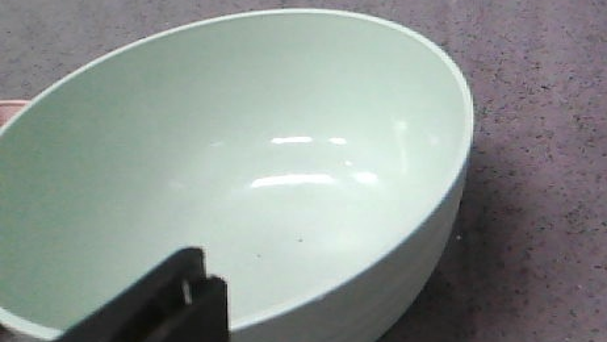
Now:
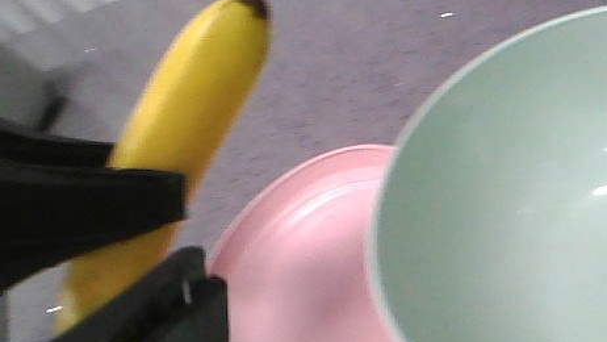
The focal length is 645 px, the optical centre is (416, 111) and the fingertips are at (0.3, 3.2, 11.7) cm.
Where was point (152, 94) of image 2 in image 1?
out of view
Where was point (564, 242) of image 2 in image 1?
[213, 222]
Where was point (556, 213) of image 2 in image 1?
[212, 194]
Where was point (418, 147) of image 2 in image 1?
[56, 108]
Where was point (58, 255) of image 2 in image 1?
out of view
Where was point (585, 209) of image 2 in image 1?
[242, 194]
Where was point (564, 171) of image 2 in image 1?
[230, 156]
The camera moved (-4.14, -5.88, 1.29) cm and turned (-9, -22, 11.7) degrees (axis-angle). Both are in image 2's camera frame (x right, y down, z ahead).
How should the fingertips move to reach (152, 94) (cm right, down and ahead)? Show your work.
Match in image 1: out of view, so can't triangulate
Estimated depth ≈ 28.3 cm
Right of the camera = (x − centre x) × depth ÷ focal length = (152 − 416) × 28.3 ÷ 645 = -11.6 cm
Down from the camera = (y − centre y) × depth ÷ focal length = (94 − 111) × 28.3 ÷ 645 = -0.7 cm
From the fingertips = (right, down, depth) − fingertips = (-11.6, -0.7, 28.3) − (0.3, 3.2, 11.7) = (-11.9, -3.9, 16.6) cm
Would closing now pinch that exact spot? no
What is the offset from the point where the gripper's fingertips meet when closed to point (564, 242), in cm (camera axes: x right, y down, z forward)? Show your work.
Match in image 1: (213, 222)
Lens distortion: small
Without the rotation = (213, 222) rotated by (9, 22, -11.7) degrees = (482, 129)
Shift in y = 129 − 242 = -113 px
Pixels from centre = 129 − 111 = 18 px
Depth = (focal length × move down − pixels from centre × move ahead) ÷ shift = (645 × (-5.88) − 18 × 1.29) ÷ (-113) = (-3792.6 − 23.22) ÷ (-113) = -3815.82 ÷ (-113) = 33.8 cm
Right of the camera = (x − centre x) × depth ÷ focal length = (564 − 416) × 33.8 ÷ 645 = 7.8 cm
Down from the camera = (y − centre y) × depth ÷ focal length = (242 − 111) × 33.8 ÷ 645 = 6.9 cm
From the fingertips = (right, down, depth) − fingertips = (7.8, 6.9, 33.8) − (0.3, 3.2, 11.7) = (7.5, 3.7, 22.1) cm
Would closing now pinch that exact spot? no
